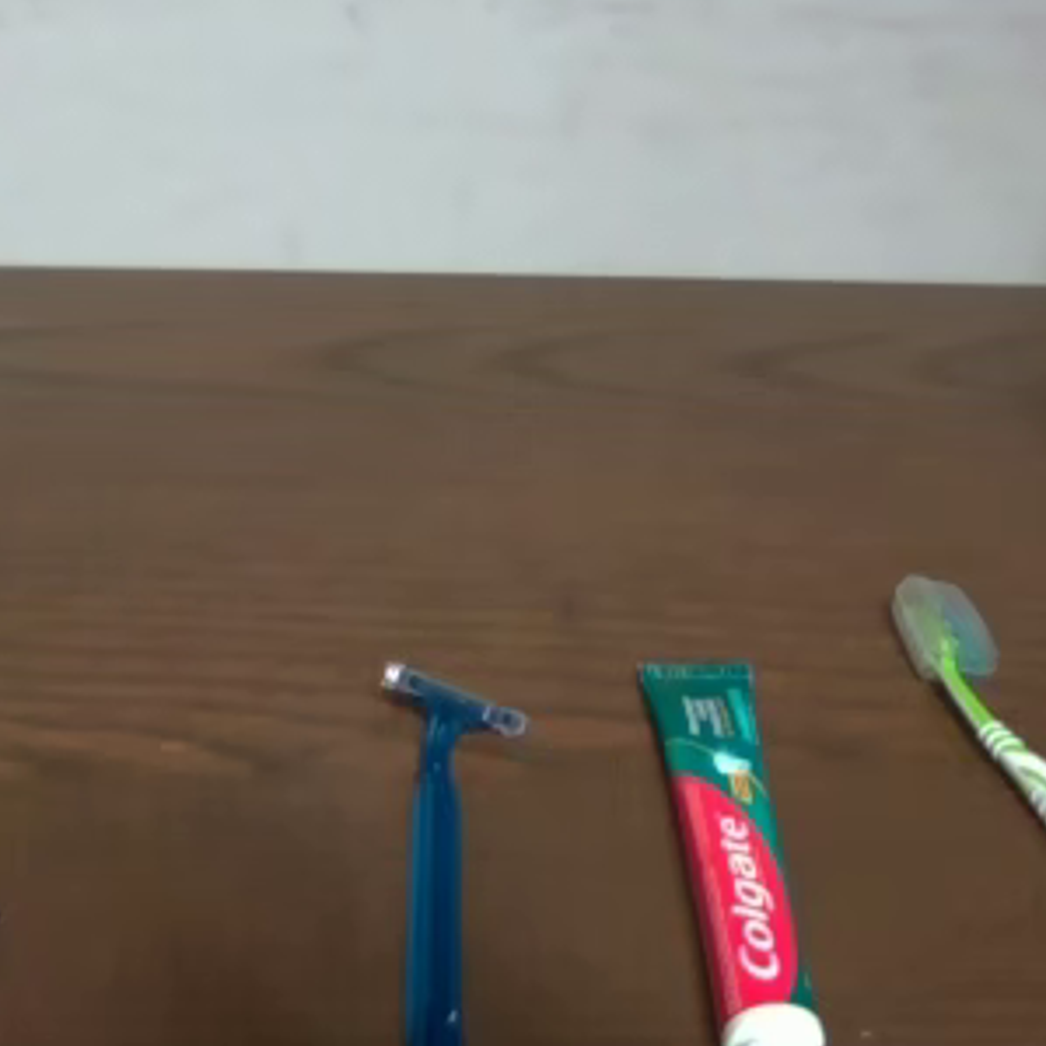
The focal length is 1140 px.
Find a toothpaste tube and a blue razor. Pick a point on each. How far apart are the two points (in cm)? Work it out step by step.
Toothpaste tube: at (694, 690), depth ~ 34.1 cm
Blue razor: at (463, 715), depth ~ 33.8 cm
Gap in the image plane ~ 6.9 cm
Depth gap = 34.1 - 33.8 = 0.3 cm
Straight-line distance = sqrt(gap in the image plane**2 + depth gap**2) = sqrt(6.9**2 + 0.3**2) = 6.9 cm
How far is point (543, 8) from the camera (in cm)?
55.1
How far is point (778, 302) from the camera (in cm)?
61.0
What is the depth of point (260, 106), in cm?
57.0
